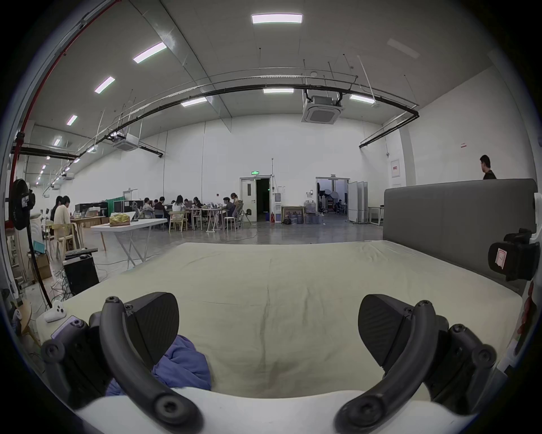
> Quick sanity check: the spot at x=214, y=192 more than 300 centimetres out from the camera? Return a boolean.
true
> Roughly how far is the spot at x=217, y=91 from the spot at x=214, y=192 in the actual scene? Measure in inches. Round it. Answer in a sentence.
The direct distance between the spot at x=217, y=91 and the spot at x=214, y=192 works out to 197 inches.
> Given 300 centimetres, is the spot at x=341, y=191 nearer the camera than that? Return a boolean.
false
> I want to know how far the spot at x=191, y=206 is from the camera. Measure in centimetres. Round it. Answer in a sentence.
The spot at x=191, y=206 has a depth from the camera of 559 centimetres.
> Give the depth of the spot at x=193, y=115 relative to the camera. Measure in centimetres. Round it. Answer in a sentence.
The spot at x=193, y=115 appears at a camera distance of 624 centimetres.
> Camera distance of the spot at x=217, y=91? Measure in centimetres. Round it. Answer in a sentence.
The spot at x=217, y=91 sits 303 centimetres from the camera.
